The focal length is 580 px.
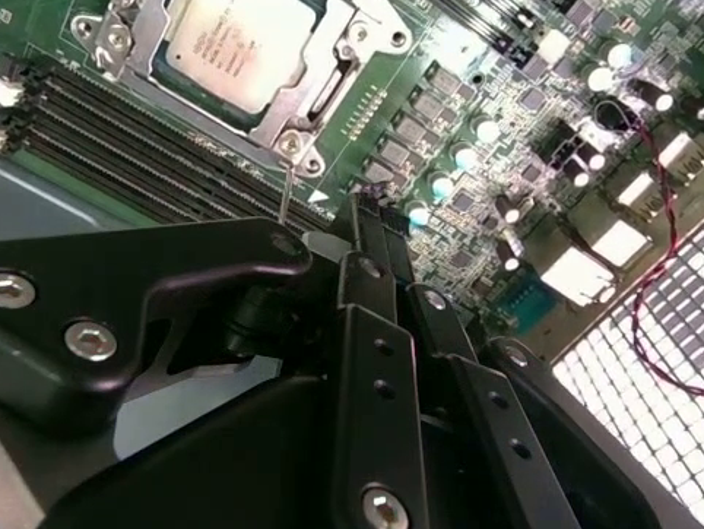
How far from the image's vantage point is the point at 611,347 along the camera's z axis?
0.21 m

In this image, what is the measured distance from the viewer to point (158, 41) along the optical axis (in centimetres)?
19.2

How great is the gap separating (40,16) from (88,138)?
4.4cm

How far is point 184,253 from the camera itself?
96mm

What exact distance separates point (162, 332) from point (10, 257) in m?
0.03

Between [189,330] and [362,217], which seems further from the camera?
[362,217]

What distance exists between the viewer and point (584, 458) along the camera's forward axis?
3.98 inches

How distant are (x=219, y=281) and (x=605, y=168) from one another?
18.0 centimetres

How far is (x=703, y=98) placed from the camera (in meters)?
0.21

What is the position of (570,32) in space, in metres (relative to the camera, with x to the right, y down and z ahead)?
(0.071, -0.075, 0.189)

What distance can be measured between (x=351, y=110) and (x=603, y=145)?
0.314ft

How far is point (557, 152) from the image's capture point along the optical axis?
215mm

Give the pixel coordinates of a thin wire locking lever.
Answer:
(287, 193)

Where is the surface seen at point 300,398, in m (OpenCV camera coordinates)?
(-0.008, 0.020, 0.088)

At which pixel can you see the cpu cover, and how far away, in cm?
(349, 57), 20.2 cm

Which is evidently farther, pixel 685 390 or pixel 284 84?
pixel 284 84

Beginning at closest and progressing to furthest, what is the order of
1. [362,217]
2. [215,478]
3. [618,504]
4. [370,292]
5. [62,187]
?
[215,478] < [618,504] < [370,292] < [362,217] < [62,187]

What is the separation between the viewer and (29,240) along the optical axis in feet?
0.26

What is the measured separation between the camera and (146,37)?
0.628 ft
